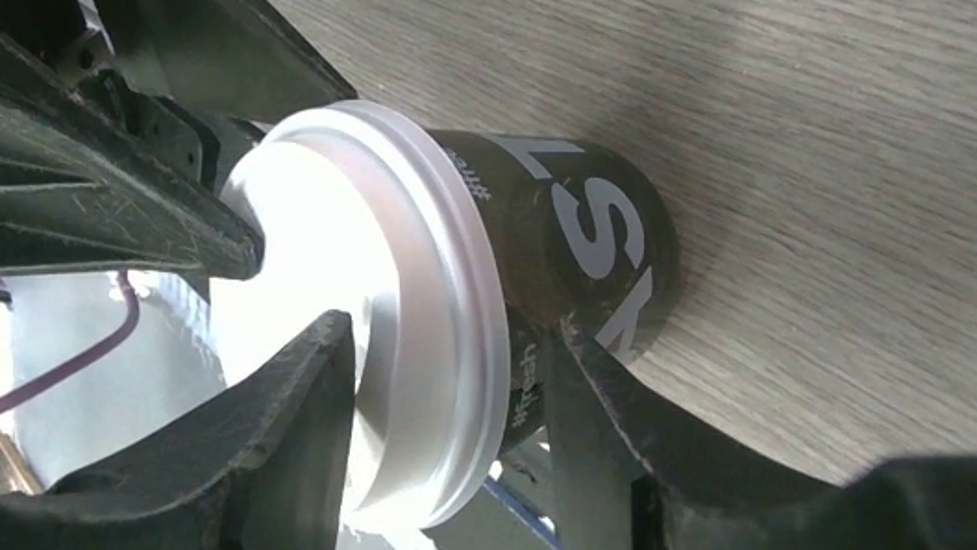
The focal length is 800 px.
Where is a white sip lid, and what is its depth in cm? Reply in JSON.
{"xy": [345, 186], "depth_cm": 14.8}
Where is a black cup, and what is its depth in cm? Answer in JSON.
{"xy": [574, 212], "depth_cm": 17.7}
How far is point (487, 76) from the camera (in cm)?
25.6
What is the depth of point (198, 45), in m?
0.208
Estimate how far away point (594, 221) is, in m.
0.182
